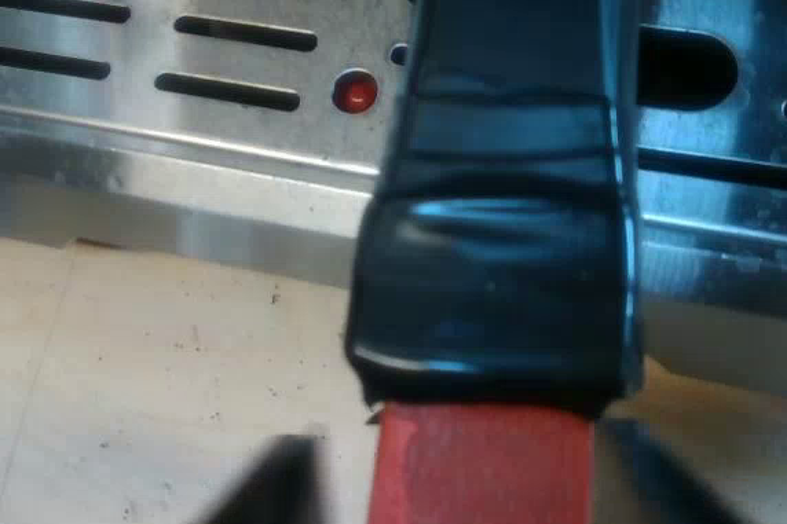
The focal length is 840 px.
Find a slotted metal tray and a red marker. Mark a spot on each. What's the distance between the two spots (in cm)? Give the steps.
Slotted metal tray: at (771, 179), depth ≈ 17.7 cm
Red marker: at (355, 92), depth ≈ 19.6 cm
Gap across the image ≈ 9.2 cm
Depth gap = 19.6 - 17.7 = 1.9 cm
Straight-line distance = √(gap across the image² + depth gap²) = √(9.2² + 1.9²) = 9.4 cm
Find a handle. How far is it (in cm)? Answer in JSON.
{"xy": [496, 246], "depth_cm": 8.0}
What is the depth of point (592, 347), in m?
0.079
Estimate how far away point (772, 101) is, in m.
0.180
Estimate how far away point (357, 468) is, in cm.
23.1
